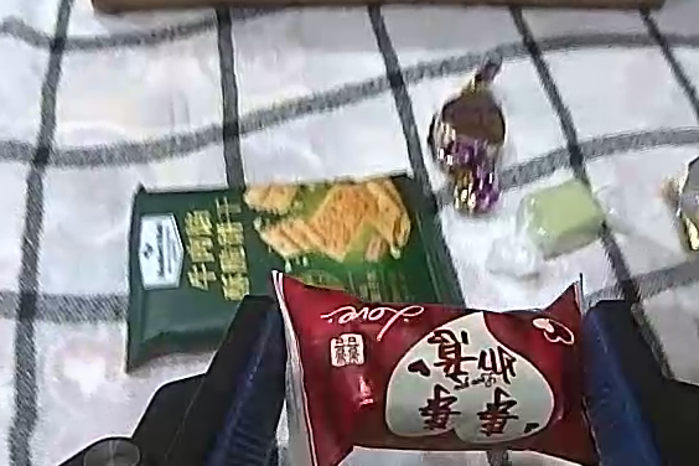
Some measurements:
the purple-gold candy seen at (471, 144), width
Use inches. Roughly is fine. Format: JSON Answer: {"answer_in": 1}
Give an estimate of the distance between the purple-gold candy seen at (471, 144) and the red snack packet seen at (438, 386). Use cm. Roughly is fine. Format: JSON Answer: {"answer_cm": 12}
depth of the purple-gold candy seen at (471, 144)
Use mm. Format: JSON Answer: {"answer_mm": 225}
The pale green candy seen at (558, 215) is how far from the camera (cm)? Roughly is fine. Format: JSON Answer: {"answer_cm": 22}
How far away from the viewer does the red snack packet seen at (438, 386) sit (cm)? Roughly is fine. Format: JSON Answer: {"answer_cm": 11}
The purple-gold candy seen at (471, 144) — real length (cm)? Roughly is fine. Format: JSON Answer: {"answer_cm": 4}
